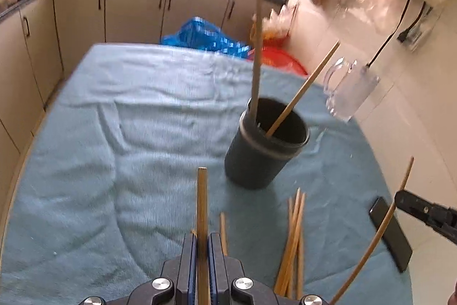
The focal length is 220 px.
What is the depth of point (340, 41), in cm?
63.9
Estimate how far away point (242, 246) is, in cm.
26.0
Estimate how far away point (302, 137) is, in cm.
24.6
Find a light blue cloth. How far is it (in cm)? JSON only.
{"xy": [104, 206], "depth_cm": 24.5}
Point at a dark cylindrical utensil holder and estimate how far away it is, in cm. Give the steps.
Location: (255, 157)
Edge pixels: (238, 128), (286, 163)
Size in the image = √((286 - 238)² + (163 - 128)²) = 59 px
True size ≈ 6.9 cm
Depth = focal length · true size / size in the image = 220 · 6.9 / 59 = 25.7 cm
